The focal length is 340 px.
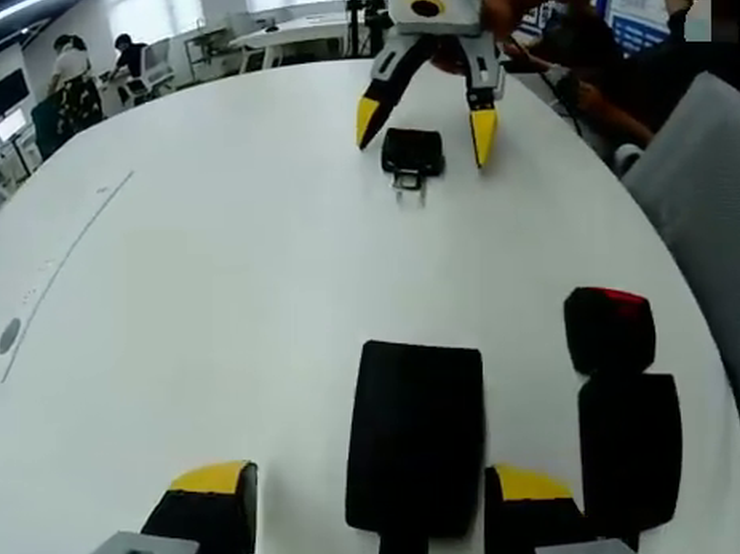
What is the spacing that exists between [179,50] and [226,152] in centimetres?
445.6

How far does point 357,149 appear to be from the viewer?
0.992 ft

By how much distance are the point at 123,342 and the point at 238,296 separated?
3.34 inches

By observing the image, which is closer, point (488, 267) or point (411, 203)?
point (488, 267)

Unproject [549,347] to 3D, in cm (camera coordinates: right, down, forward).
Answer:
(9.7, 3.6, 16.2)

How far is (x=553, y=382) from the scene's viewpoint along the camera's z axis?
0.15 m

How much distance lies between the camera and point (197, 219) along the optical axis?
245 mm

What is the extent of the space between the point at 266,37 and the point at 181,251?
2.04 m

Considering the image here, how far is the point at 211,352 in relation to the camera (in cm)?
16.6

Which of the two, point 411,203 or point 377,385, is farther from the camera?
point 411,203

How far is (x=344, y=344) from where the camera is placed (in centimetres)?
16.8

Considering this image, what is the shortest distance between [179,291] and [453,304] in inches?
6.69

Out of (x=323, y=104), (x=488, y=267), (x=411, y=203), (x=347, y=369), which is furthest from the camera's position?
(x=323, y=104)

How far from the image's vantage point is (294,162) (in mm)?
292

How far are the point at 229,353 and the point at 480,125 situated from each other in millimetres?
250

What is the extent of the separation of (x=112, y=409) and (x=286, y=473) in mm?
112

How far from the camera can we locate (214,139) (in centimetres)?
35.0

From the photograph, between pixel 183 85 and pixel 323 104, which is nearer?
pixel 323 104

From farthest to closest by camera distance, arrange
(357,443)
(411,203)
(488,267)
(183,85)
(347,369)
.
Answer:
(183,85) > (411,203) > (488,267) > (347,369) > (357,443)

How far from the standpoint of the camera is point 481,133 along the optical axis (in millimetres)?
252

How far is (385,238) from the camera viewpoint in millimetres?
218

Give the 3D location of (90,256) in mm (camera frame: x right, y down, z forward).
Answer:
(-252, -25, 229)

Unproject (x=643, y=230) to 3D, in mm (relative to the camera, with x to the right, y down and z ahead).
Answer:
(244, -48, 229)
